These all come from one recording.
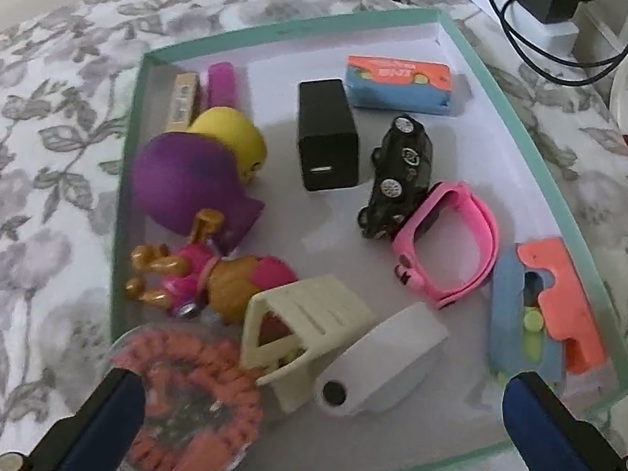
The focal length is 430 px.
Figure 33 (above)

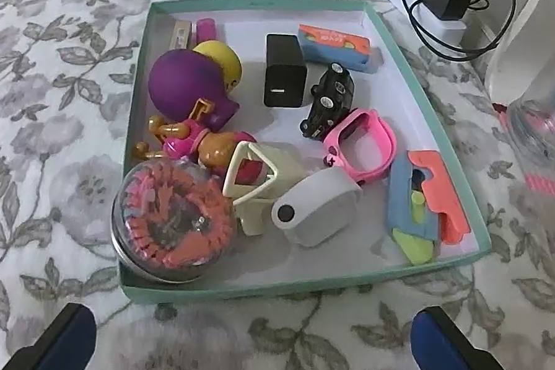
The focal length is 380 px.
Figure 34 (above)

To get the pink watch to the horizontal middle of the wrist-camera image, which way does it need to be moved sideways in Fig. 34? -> Left.
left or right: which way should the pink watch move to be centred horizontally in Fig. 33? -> Left.
